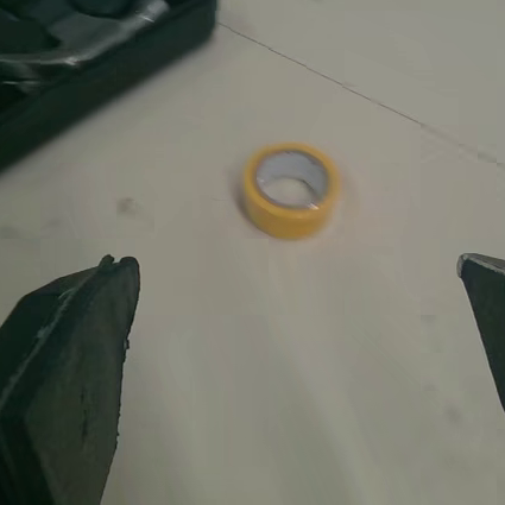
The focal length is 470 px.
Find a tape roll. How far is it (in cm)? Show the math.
Position in the image: (296, 161)
Edges: (244, 190), (339, 190)
Size in the image = 339 - 244 = 95 px
Actual size ≈ 4.5 cm
Depth = focal length * actual size / size in the image = 470 * 4.5 / 95 = 22.3 cm
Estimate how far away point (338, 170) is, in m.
0.24
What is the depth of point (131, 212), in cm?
21.6
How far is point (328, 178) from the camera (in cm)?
22.3
